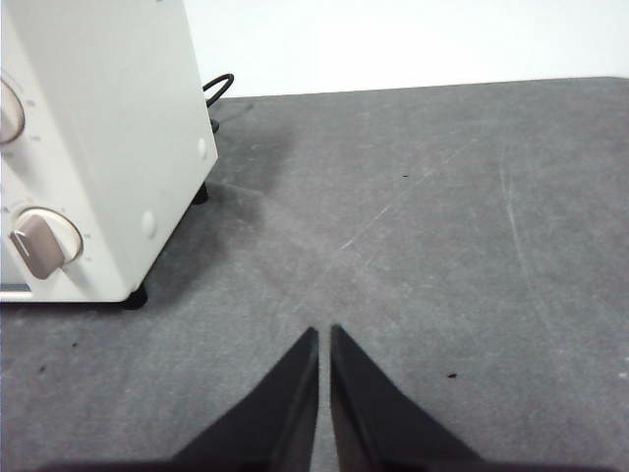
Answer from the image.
the camera and the spot at pixel (566, 392) less than 7 inches apart? (Y/N) -> N
From this vantage point, how far off is the spot at pixel (612, 335)? -> 10.2 inches
distance camera the spot at pixel (547, 151) -> 18.0 inches
If I'm looking through this camera, how far away is the spot at pixel (509, 326)? -> 10.6 inches
